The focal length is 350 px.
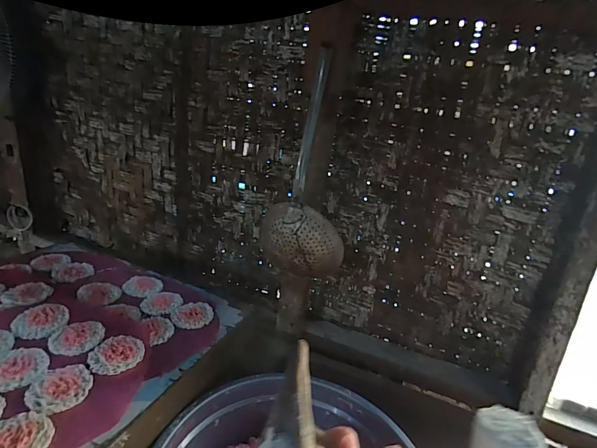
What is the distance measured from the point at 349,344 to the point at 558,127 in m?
0.628

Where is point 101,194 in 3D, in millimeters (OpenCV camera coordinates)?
(-631, -95, 1107)

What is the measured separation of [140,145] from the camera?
99.1 centimetres

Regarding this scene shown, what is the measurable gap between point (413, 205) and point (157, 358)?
601 mm

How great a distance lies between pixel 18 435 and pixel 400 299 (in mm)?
733

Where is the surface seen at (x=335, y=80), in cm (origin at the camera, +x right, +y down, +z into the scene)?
(7.1, -27.4, 65.9)

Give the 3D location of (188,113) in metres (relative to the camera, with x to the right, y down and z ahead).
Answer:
(-0.288, -0.291, 0.906)

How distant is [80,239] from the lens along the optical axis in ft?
4.016

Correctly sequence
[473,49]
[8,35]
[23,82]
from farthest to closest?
[23,82] > [8,35] > [473,49]

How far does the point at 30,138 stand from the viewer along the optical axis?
3.469 feet

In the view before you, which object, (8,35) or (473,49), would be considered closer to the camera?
(473,49)

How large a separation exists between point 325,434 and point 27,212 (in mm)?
1258

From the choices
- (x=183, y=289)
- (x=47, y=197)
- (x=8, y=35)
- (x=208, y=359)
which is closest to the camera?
(x=208, y=359)

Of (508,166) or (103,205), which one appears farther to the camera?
(103,205)

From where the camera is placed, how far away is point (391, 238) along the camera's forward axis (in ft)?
2.705

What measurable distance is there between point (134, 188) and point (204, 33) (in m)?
0.495

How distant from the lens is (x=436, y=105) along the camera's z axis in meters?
0.720

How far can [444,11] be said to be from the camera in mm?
685

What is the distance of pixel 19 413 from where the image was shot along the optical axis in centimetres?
44.7

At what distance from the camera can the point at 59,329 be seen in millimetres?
592

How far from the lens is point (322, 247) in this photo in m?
0.673

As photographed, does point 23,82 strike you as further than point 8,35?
Yes

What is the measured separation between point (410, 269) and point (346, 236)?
17.3 cm
